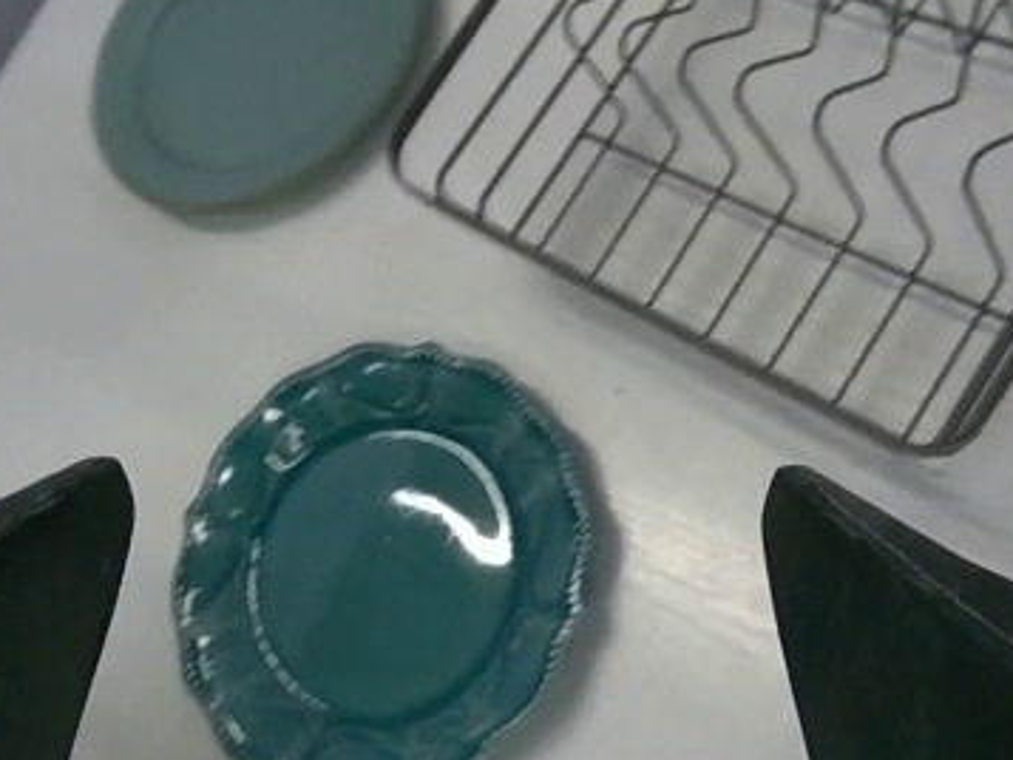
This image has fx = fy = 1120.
**If you pull the dish rack located at x=861, y=15 toward the centre of the photo, on which side of it are you, left or right?**
left

**If air were blown at the dish rack located at x=861, y=15 from the photo's middle outward, which way would the dish rack located at x=861, y=15 be pushed, right or left?**
right

**Suppose another picture is butted against this photo's left edge. Is the pale grey-teal plate located at x=268, y=41 nearer that shared border than the opposite edge?**
yes

